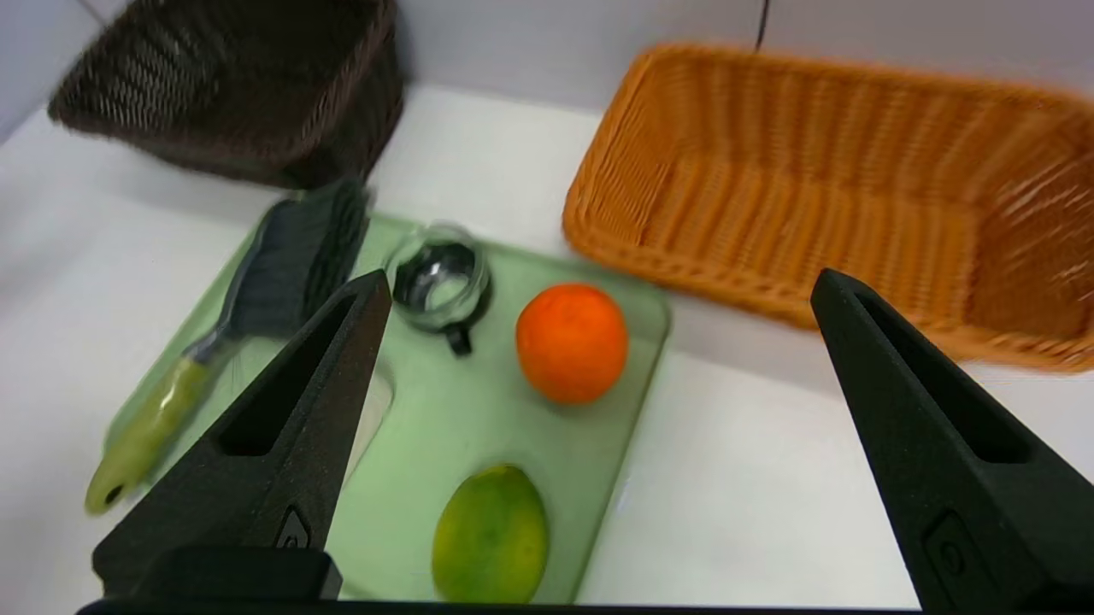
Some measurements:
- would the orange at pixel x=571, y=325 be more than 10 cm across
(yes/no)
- No
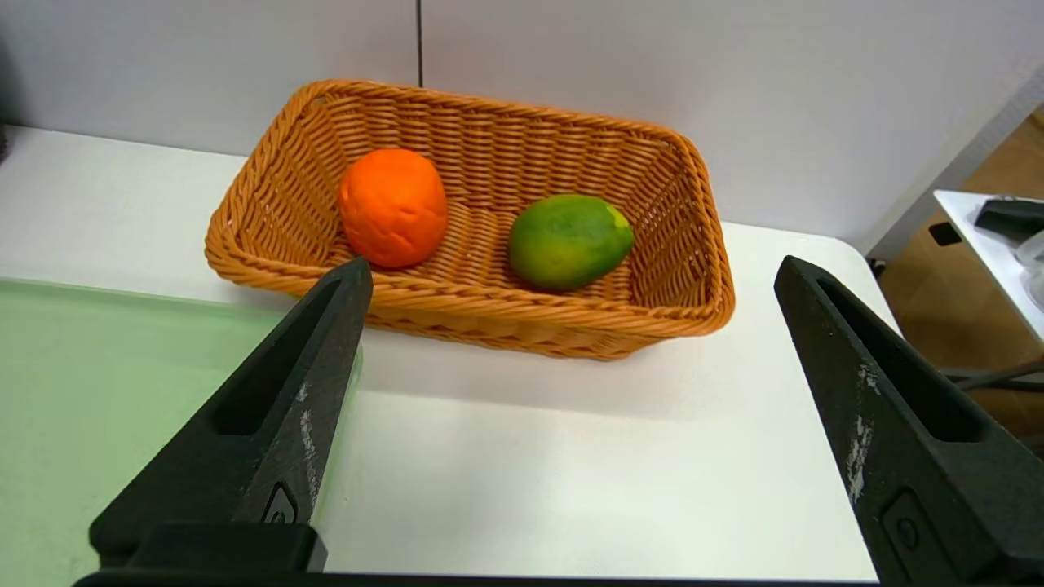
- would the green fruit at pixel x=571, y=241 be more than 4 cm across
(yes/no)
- Yes
